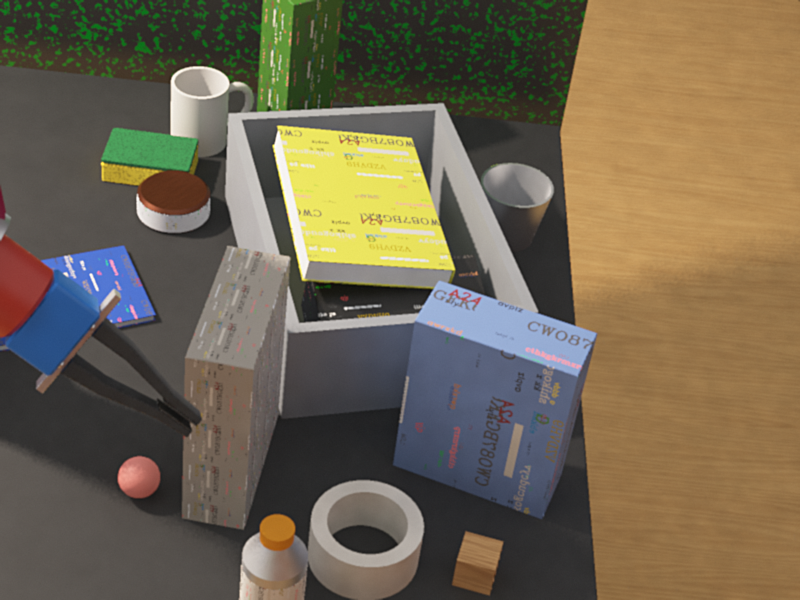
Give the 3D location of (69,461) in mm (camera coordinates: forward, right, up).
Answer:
(1504, -325, -159)

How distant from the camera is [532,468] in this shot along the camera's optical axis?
1.474 metres

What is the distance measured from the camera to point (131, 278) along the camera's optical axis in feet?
5.595

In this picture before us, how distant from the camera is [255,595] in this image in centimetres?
133.4

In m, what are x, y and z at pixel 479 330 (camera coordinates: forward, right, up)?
(1.416, 0.074, -0.028)

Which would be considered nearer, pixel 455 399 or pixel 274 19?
pixel 455 399

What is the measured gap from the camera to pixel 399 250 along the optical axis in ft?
5.306

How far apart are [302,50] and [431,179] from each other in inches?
8.72

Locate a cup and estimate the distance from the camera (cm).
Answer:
(518,193), 184.9 cm

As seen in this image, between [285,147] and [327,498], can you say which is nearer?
[327,498]

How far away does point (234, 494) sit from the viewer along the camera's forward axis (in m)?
1.430

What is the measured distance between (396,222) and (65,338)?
65.4 centimetres

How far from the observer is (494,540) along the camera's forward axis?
4.715ft

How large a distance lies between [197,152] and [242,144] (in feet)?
0.551

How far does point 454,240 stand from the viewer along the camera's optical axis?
5.877 feet

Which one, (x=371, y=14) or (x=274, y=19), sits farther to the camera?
(x=371, y=14)

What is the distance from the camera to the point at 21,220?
1775 millimetres

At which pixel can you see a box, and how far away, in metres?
(234,386), 1.340 metres

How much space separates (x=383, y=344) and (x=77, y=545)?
35.8 cm
